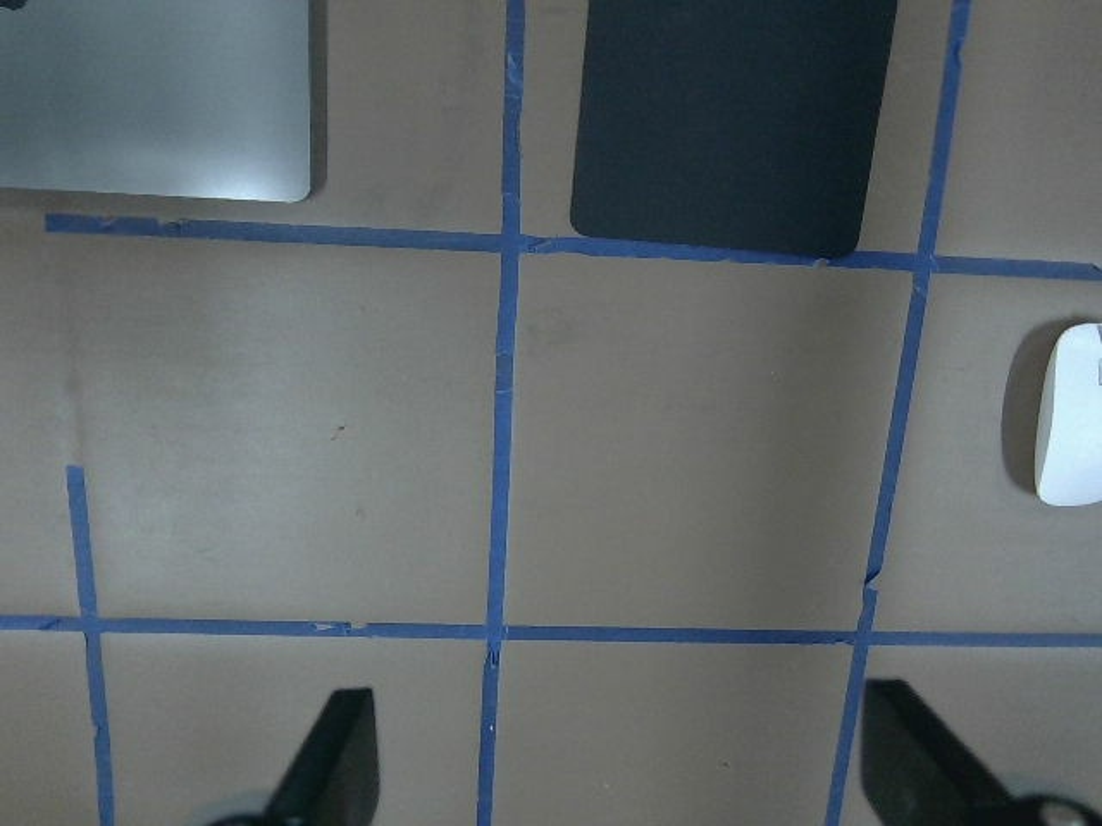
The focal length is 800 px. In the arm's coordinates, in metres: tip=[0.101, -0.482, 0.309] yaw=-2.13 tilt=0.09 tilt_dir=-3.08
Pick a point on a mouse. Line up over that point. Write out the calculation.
Mouse: pixel (1071, 415)
Where the gripper would land: (548, 414)
Error right in the picture ≈ 0.306 m
Error up in the picture ≈ -0.006 m
Picture right, in the arm's axes = (cos(yaw), sin(yaw)) = (cos(-2.13), sin(-2.13)) = (-0.531, -0.848)
Picture up, in the arm's axes = (-sin(yaw), cos(yaw)) = (0.848, -0.531)
Move = error right · picture right + error up · picture up = 0.306 · (-0.531, -0.848) + (-0.006) · (0.848, -0.531) = (-0.168, -0.256) m
Target = tip + move = (0.101, -0.482) + (-0.168, -0.256) = (-0.067, -0.738) m
Distance to move = √((-0.168)² + (-0.256)²) = 0.306 m
Lined up already (within 0.02 m)? 0.306 ≥ 0.02, so no
